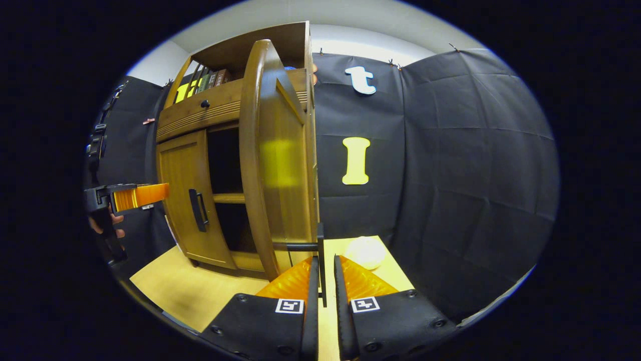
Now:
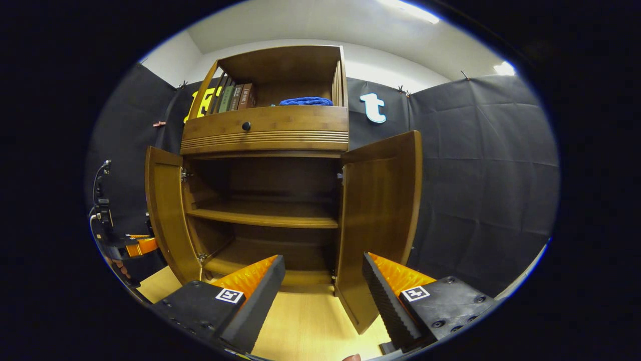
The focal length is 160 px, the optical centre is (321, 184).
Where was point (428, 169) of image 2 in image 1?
[427, 141]
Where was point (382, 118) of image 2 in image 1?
[372, 89]
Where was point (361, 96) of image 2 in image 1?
[347, 69]
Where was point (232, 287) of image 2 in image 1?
on the gripper
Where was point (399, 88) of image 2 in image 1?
[390, 61]
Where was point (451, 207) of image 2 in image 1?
[455, 183]
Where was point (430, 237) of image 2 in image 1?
[433, 219]
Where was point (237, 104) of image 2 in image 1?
[211, 89]
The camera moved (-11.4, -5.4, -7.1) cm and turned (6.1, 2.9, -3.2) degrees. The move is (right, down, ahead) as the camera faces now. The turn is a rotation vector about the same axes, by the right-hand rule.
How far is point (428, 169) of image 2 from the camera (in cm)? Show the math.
In image 1: (427, 141)
Lens distortion: too large to triangulate
Estimated depth ~ 87.9 cm
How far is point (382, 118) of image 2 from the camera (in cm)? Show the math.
In image 1: (372, 89)
Lens distortion: too large to triangulate
Estimated depth ~ 99.5 cm
